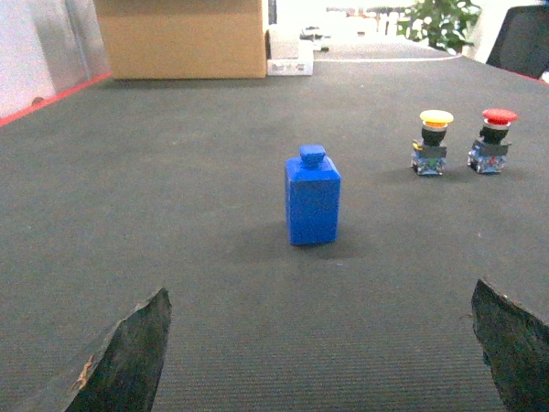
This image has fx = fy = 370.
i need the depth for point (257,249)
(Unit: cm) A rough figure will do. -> 36 centimetres.
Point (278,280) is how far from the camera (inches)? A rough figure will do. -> Point (278,280) sits about 13 inches away.
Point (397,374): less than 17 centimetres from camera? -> nope
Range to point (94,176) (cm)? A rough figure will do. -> Somewhere near 52 centimetres.
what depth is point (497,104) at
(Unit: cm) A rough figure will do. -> Depth: 81 centimetres.
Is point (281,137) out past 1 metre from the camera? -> nope
